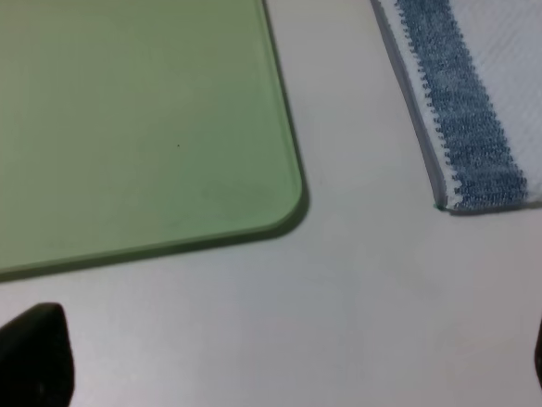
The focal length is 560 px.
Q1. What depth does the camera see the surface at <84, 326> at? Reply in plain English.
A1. The depth of the surface at <84, 326> is 35.9cm.

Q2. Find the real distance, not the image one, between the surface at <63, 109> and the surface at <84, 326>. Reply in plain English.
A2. The surface at <63, 109> and the surface at <84, 326> are 17.5cm apart.

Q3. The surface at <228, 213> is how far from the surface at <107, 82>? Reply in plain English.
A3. Measured in 3D, the distance from the surface at <107, 82> to the surface at <228, 213> is 15.6cm.

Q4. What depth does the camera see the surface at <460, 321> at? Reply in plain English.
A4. The surface at <460, 321> has a depth from the camera of 35.1cm.

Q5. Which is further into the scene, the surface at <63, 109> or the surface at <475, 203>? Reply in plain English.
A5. Looking at the surface at <63, 109> and the surface at <475, 203>, the one further back is the surface at <63, 109>.

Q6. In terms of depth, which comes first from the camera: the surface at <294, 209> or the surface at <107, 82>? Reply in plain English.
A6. Between the surface at <294, 209> and the surface at <107, 82>, the one closer to the camera is the surface at <294, 209>.

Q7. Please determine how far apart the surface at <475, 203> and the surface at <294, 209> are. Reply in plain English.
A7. Taking depth into account, the surface at <475, 203> and the surface at <294, 209> are 12.2cm apart.

